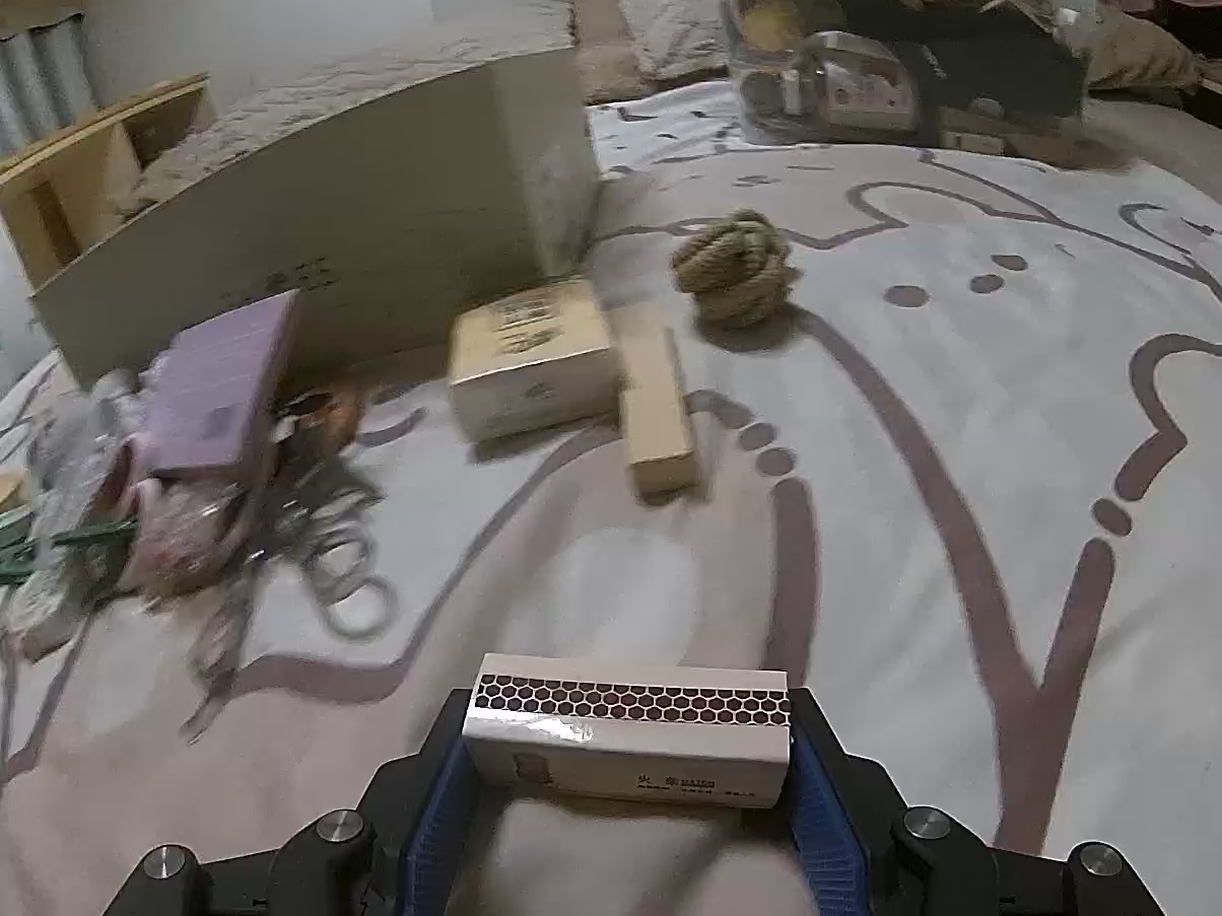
**If they were exactly equal in size, which would fill less of the frame: the plain wooden block at pixel 656,415 or the small rectangular matchbox at pixel 625,733? Answer in JSON.**
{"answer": "the plain wooden block"}

**If the two objects were actually the same size, which would look smaller in the image, the plain wooden block at pixel 656,415 or the small rectangular matchbox at pixel 625,733? Answer in JSON.**
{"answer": "the plain wooden block"}

**Taking image rows numbered from the top, is the row of the small rectangular matchbox at pixel 625,733 minus the row of the plain wooden block at pixel 656,415 positive or negative? Answer in JSON.**
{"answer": "positive"}

